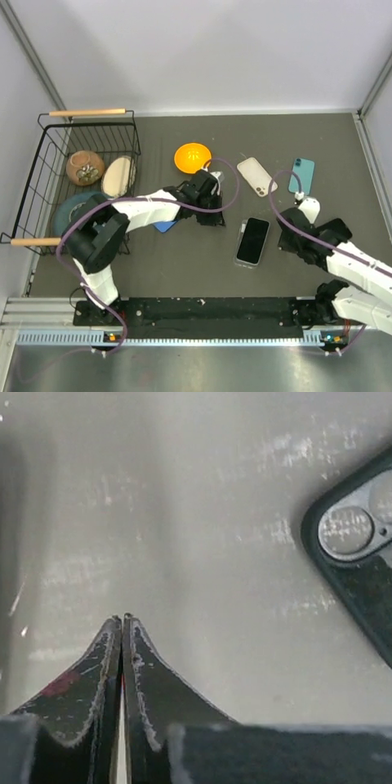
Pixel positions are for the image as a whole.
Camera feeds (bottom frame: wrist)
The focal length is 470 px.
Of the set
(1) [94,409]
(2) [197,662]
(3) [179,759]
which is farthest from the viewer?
(2) [197,662]

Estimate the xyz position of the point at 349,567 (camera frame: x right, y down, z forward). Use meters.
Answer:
(0.051, -0.007, 0.167)

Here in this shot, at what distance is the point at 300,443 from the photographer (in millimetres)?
161

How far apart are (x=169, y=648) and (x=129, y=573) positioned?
0.03m

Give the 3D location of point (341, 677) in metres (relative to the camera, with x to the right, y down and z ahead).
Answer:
(0.052, 0.032, 0.181)

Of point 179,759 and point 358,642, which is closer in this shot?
point 179,759

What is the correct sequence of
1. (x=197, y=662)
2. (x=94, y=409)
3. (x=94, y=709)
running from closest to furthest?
1. (x=94, y=709)
2. (x=94, y=409)
3. (x=197, y=662)

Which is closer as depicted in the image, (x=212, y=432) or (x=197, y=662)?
(x=212, y=432)

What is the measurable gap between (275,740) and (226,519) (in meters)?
0.14

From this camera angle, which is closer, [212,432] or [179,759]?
[179,759]

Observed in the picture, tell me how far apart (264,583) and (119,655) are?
77 millimetres

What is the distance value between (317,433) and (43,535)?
0.337ft

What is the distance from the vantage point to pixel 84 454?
0.16 metres

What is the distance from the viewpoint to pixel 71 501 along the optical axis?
168 millimetres

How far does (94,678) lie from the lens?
9.4cm

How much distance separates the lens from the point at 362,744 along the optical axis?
0.04 m

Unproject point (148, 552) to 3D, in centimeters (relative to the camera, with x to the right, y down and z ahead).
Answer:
(-1.7, -1.3, 17.2)

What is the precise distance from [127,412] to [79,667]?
0.10m

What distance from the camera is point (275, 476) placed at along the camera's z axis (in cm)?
16.4

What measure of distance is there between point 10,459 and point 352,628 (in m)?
0.14

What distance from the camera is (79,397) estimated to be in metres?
0.16

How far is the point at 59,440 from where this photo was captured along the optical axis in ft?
0.53

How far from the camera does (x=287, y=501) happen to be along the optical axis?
16.6 cm
